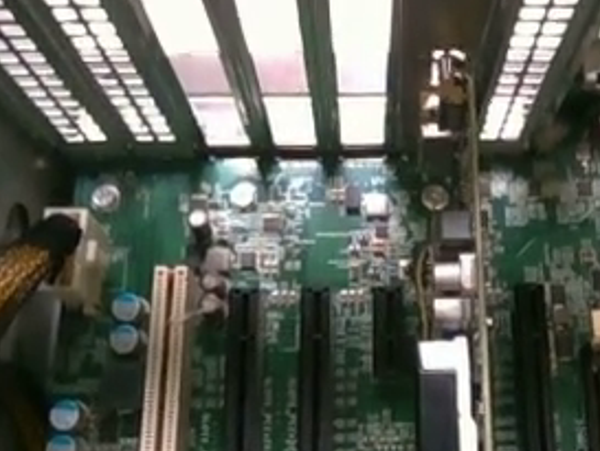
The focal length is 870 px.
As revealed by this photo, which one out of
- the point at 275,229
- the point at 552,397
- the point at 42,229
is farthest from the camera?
the point at 275,229

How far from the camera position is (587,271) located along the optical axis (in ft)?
0.83

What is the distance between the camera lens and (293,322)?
25.6 centimetres

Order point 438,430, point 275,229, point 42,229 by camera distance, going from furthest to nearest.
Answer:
point 275,229 → point 42,229 → point 438,430

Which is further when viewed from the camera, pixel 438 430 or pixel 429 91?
pixel 429 91

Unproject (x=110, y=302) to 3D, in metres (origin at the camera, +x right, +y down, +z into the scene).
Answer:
(-0.054, 0.022, 0.261)

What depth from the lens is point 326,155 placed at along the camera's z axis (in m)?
0.27

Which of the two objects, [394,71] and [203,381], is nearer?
[394,71]

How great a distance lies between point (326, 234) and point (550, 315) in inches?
2.79

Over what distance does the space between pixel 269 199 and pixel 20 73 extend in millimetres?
82

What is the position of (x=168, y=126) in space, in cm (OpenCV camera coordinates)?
(-3.7, -2.9, 25.2)

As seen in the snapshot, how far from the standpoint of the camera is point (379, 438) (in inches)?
9.62

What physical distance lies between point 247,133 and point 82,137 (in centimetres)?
4.8

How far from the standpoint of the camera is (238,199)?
26.7cm

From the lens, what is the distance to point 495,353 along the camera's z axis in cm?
24.7

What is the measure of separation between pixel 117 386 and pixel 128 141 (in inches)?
2.77

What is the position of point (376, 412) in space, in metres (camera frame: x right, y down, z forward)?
(0.022, 0.052, 0.247)

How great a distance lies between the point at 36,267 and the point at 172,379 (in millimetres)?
59

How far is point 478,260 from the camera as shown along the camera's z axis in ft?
0.61

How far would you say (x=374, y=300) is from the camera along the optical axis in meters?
0.25

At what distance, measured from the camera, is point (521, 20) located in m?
0.19

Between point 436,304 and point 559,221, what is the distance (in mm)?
80

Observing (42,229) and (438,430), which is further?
(42,229)
